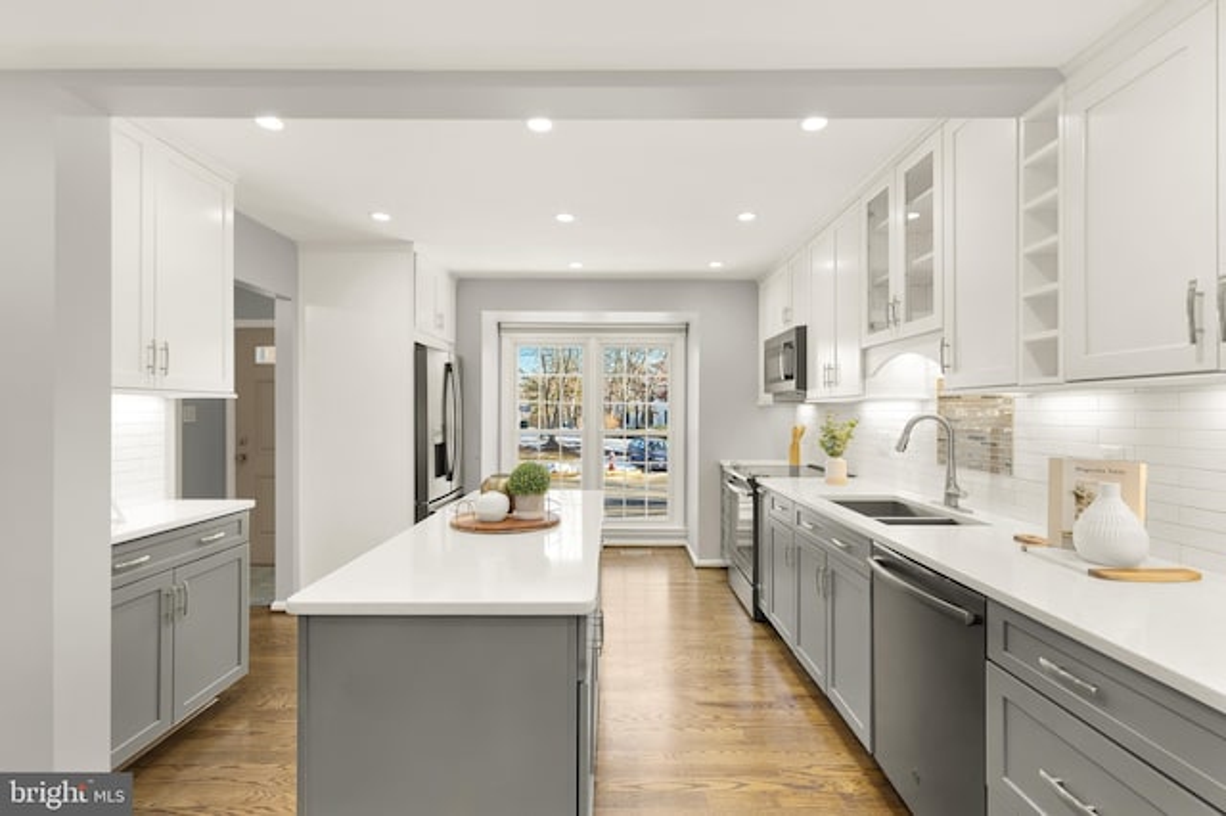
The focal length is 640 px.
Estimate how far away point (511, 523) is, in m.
2.33
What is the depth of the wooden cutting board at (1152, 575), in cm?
164.9
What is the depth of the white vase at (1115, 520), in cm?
168.7
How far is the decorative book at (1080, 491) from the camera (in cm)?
189.8
